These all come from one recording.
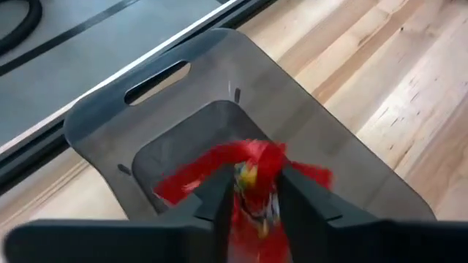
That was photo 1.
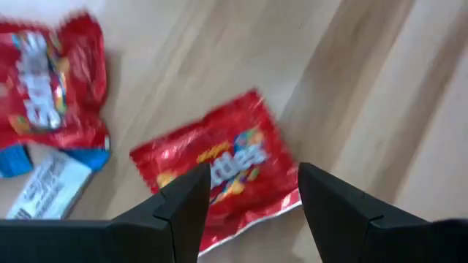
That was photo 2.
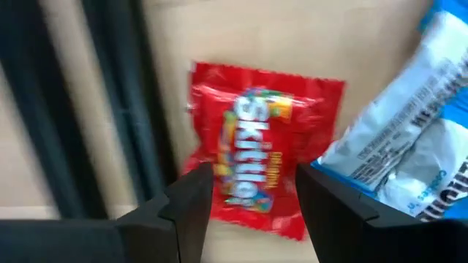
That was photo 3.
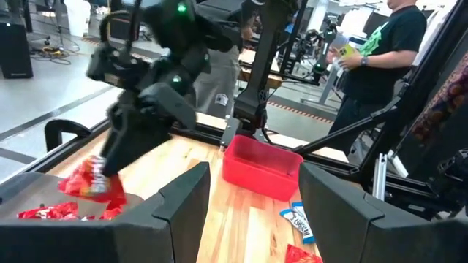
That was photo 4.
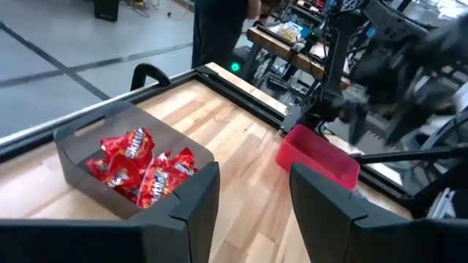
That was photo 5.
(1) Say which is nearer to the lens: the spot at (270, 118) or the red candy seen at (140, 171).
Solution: The red candy seen at (140, 171)
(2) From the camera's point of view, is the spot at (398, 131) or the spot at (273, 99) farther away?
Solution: The spot at (273, 99)
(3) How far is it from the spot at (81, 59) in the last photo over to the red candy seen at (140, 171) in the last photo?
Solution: 223.2 centimetres
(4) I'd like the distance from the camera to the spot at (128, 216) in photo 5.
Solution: 32.2 centimetres
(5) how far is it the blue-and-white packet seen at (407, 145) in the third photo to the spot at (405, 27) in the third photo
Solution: 4.8 centimetres
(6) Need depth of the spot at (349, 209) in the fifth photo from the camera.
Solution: 6.5 centimetres
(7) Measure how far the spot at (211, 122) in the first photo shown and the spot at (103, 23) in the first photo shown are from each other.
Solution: 162.0 centimetres
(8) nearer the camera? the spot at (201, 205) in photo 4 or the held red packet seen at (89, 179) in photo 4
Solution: The spot at (201, 205) in photo 4
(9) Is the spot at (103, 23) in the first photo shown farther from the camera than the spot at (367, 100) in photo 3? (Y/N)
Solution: Y
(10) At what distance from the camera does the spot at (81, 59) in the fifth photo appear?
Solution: 206.3 centimetres
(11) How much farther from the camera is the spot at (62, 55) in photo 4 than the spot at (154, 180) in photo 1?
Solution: 327.0 centimetres
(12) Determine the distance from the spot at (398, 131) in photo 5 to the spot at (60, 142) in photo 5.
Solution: 48.6 centimetres
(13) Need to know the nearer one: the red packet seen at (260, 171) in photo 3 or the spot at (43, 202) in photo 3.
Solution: The red packet seen at (260, 171) in photo 3
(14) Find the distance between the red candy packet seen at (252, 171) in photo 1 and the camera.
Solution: 9.8 centimetres
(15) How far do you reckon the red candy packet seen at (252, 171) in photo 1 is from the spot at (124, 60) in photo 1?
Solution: 146.5 centimetres
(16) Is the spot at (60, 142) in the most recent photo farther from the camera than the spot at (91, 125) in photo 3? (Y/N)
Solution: Y
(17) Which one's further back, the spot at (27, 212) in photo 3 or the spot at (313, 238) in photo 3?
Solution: The spot at (27, 212) in photo 3
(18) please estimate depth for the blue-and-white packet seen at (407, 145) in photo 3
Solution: 9.7 centimetres
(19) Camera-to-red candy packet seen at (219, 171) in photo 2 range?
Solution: 13.5 centimetres
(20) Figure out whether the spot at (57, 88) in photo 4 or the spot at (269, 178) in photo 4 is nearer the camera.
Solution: The spot at (269, 178) in photo 4
